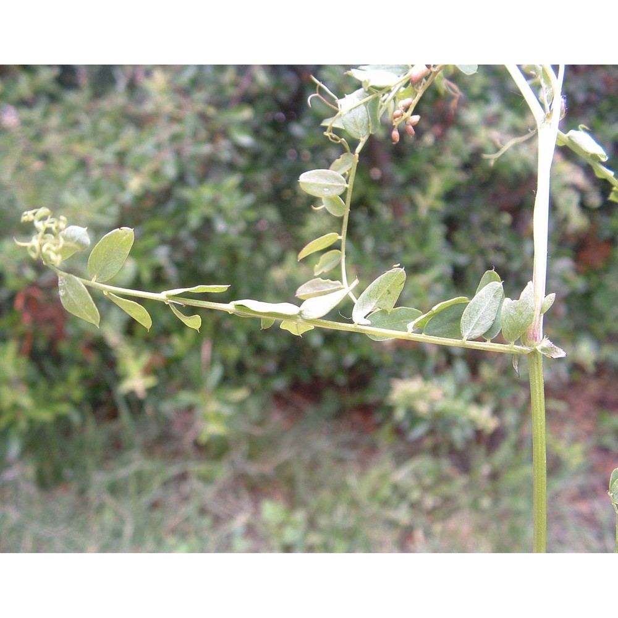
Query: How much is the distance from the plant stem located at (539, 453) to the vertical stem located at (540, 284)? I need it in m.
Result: approx. 0.063 meters
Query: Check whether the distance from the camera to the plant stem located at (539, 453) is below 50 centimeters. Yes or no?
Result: yes
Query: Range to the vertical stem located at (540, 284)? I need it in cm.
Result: approx. 33.0 centimeters
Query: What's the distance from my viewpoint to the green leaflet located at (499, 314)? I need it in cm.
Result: approx. 34.7 centimeters
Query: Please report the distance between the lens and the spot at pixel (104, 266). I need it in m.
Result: approx. 0.345 meters
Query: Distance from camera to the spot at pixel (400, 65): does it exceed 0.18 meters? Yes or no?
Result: yes
